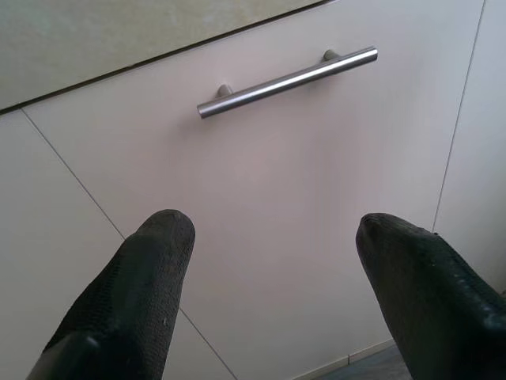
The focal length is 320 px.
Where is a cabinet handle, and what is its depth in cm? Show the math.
Position in the image: (336, 63)
Endpoints: (196, 107), (373, 47)
Size in pixels = √((373 - 196)² + (107 - 47)²) = 187 px
True size ≈ 13.5 cm
Depth = focal length × true size / size in pixels = 320 × 13.5 / 187 = 23.1 cm
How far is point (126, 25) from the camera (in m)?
0.205
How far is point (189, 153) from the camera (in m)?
0.277
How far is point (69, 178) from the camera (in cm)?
26.4
